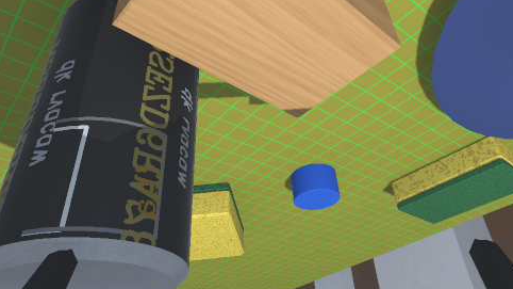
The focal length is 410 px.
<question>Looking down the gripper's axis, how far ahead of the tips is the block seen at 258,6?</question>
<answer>6.8 cm.</answer>
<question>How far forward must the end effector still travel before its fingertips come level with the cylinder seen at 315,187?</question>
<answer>15.7 cm.</answer>
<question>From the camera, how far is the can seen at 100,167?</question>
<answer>12.8 cm.</answer>
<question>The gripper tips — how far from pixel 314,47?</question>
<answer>8.2 cm.</answer>
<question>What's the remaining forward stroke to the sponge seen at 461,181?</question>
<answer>15.8 cm.</answer>
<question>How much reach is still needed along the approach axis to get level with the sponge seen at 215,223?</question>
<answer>15.7 cm.</answer>
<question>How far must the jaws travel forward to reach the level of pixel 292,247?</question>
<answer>23.9 cm.</answer>
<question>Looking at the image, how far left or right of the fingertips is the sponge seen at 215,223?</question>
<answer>5.1 cm left.</answer>
